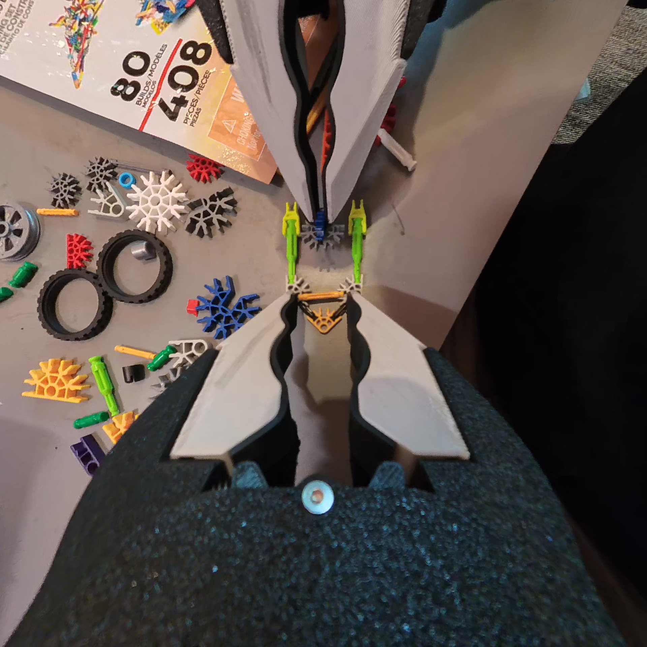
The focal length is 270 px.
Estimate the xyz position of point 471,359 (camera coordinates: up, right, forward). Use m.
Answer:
(-0.030, 0.125, 0.230)

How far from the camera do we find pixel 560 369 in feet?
0.56

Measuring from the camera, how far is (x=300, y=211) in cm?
16.3

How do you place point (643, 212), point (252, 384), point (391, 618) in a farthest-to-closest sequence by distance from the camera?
point (643, 212) > point (252, 384) > point (391, 618)

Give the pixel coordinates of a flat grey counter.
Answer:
(245, 266)

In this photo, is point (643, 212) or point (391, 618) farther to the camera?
point (643, 212)

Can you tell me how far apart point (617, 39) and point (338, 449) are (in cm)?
148.2

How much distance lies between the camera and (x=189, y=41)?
0.520 ft

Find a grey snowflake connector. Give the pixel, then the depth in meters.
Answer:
[320,236], 0.135 meters

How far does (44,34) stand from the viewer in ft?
0.58

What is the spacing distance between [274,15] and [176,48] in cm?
12.1

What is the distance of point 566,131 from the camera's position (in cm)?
84.3

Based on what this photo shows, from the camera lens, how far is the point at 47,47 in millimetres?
175

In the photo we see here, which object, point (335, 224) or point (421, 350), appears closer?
point (421, 350)

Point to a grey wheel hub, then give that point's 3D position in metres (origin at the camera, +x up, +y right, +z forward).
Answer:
(16, 231), at (0.059, -0.196, 0.173)

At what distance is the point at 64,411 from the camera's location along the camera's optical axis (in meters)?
0.17

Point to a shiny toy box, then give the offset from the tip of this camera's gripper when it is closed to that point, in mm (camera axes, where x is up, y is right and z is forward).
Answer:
[140,70], offset (136, -110, 11)

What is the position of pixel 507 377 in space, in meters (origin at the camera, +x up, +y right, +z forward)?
(-0.042, 0.143, 0.210)

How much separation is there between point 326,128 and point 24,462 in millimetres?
272

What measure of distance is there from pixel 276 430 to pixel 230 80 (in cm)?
18.8

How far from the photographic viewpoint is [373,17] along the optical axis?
0.08m
